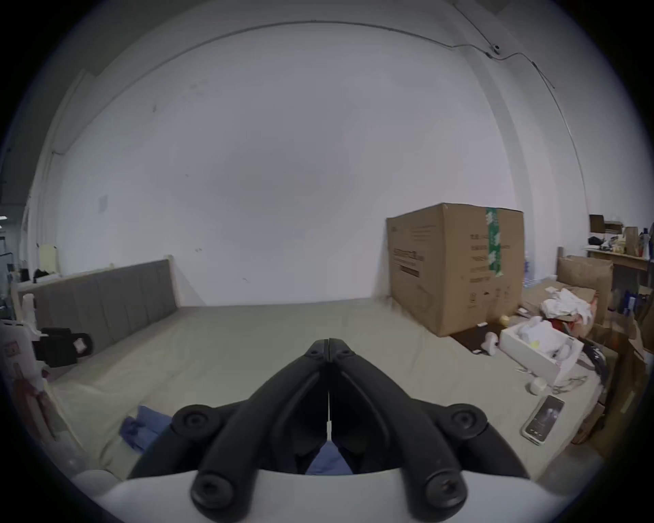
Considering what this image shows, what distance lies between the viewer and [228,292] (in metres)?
1.177

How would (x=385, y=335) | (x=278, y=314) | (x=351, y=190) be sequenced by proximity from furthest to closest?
(x=351, y=190) > (x=278, y=314) > (x=385, y=335)

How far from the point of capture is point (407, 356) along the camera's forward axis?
21.40 inches

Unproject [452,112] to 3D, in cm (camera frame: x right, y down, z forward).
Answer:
(106.8, -126.6, 107.6)

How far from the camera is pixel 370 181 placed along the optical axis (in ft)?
3.733

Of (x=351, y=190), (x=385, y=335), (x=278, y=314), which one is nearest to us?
(x=385, y=335)

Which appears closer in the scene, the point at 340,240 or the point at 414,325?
the point at 414,325

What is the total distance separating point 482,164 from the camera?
1144mm

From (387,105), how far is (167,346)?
1.947 meters

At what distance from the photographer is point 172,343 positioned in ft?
2.056

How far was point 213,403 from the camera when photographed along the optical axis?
0.352 meters

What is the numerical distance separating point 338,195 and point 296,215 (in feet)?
0.932

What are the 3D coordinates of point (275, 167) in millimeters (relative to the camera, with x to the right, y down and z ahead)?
(-323, -599, 1102)

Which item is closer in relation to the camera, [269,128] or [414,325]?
[414,325]

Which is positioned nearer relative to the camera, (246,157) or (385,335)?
(385,335)

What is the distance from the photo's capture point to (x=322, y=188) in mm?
1133

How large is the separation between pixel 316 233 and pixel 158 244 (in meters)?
1.225

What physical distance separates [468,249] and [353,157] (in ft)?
2.912

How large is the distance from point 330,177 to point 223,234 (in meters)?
0.771

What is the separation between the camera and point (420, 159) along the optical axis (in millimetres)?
1126

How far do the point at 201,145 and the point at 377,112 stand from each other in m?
1.290

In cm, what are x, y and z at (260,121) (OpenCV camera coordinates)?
(-45.6, -97.0, 105.3)

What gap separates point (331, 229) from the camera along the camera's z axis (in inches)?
45.89
